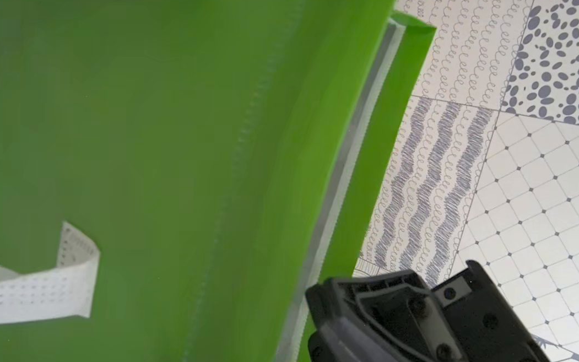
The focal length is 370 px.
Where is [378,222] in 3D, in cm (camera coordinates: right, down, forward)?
(19.6, 8.7, 83.4)

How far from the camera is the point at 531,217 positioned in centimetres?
68.1

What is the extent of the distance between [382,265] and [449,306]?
0.67m

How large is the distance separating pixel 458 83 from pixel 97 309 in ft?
2.51

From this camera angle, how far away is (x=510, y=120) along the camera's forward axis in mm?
696

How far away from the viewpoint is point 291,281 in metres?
0.09

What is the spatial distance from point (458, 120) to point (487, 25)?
0.569 feet

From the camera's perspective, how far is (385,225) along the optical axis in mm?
826

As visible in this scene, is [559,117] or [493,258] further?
[493,258]

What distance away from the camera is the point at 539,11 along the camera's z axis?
0.67m

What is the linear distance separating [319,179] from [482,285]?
136 millimetres

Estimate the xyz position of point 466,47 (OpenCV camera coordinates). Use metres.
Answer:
(0.344, -0.243, 0.736)

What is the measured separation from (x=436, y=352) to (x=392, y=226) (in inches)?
26.80

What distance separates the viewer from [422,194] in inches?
30.80

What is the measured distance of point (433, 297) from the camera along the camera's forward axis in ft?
0.58

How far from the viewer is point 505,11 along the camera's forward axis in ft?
2.30

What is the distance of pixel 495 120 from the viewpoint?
2.329 feet

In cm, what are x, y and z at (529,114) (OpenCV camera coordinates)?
(43.0, -11.2, 68.0)

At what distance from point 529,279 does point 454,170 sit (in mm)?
225
